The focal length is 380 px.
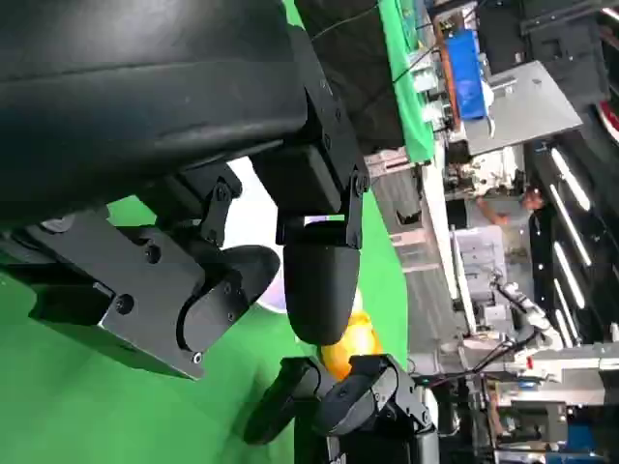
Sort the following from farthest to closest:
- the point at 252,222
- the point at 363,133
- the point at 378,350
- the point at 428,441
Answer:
the point at 363,133, the point at 378,350, the point at 252,222, the point at 428,441

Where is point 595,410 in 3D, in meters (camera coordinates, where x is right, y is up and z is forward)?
(3.274, -2.076, 4.394)

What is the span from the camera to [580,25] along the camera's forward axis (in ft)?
6.88

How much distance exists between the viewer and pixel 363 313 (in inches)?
15.67

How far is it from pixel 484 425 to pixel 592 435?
269.1 cm

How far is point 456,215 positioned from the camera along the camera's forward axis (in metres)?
4.52

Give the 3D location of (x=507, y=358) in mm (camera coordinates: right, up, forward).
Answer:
(1291, -841, 2536)

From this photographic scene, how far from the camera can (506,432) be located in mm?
2836

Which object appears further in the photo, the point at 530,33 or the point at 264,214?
the point at 530,33

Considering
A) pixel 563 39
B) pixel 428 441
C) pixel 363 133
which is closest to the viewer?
pixel 428 441

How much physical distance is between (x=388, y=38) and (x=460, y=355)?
8.129 feet

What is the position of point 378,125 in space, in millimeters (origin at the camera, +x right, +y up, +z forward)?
(184, 313, 1097)

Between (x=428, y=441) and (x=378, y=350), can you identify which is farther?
(x=378, y=350)

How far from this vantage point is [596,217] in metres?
4.70

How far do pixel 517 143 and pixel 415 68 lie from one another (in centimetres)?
60.6

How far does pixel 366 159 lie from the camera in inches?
46.45

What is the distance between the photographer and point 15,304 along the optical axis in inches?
5.53

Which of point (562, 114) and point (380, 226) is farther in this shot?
point (562, 114)

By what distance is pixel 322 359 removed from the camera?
0.37 metres

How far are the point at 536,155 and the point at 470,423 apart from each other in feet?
11.99

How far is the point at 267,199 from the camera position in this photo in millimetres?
326

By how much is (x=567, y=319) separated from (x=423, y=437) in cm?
575.3

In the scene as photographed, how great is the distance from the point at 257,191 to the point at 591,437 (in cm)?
575.9
